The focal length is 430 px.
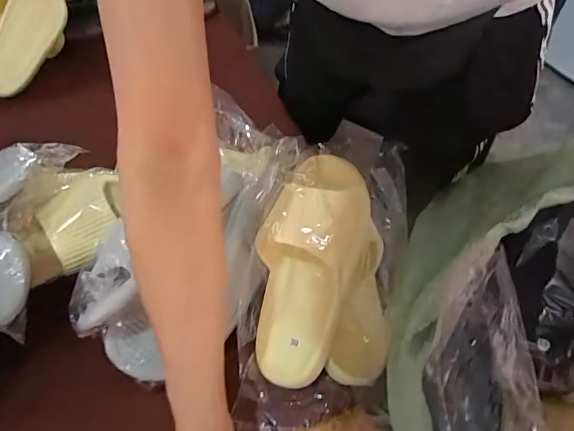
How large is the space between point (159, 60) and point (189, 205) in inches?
3.65

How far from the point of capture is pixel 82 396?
1.686 ft

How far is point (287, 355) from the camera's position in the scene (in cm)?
46.5

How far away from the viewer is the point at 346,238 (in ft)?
1.547

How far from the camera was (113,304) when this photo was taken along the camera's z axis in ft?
1.313

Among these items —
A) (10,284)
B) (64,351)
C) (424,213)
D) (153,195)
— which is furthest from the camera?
(424,213)

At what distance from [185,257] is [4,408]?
0.346 meters

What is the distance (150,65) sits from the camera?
24.7cm

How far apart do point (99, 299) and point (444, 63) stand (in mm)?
437

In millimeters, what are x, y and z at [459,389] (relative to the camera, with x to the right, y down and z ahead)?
(132, 133, 328)

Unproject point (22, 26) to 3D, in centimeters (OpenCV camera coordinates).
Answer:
(-55.0, -39.3, 89.2)

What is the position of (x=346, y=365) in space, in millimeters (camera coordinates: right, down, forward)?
(65, 162, 465)

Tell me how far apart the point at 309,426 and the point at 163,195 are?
1.060 ft

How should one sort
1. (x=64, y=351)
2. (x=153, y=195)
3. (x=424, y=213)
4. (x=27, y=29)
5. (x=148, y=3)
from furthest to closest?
(x=27, y=29) → (x=424, y=213) → (x=64, y=351) → (x=153, y=195) → (x=148, y=3)

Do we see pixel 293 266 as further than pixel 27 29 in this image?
No

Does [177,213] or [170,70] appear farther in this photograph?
[177,213]

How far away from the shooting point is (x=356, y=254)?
478mm

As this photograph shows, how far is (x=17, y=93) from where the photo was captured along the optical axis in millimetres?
877

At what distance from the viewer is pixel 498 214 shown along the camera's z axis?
49.0 cm

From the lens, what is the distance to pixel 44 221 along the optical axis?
1.677 ft

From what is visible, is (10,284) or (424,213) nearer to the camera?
(10,284)

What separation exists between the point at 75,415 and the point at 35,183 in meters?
0.277

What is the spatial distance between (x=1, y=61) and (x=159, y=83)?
807 millimetres
